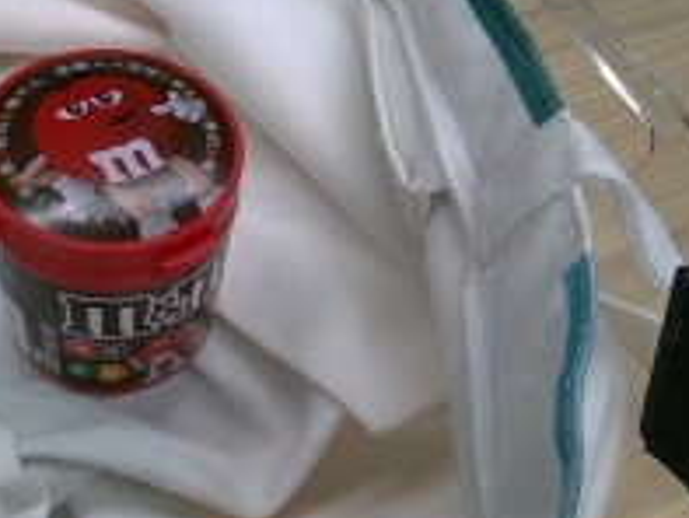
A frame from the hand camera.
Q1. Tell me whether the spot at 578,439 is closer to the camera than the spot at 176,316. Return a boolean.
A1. True

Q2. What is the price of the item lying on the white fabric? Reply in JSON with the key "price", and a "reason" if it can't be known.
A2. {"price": null, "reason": "The photo doesn't show what the item cost."}

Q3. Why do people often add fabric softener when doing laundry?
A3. It makes clothes feel softer and helps reduce static cling.

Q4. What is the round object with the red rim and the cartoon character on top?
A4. It is a lidded tub of M&M's candy.

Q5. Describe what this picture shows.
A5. A brown and red M&M's tub rests on crumpled white fabric with teal strips, with a wood-grain surface partly visible on the right.

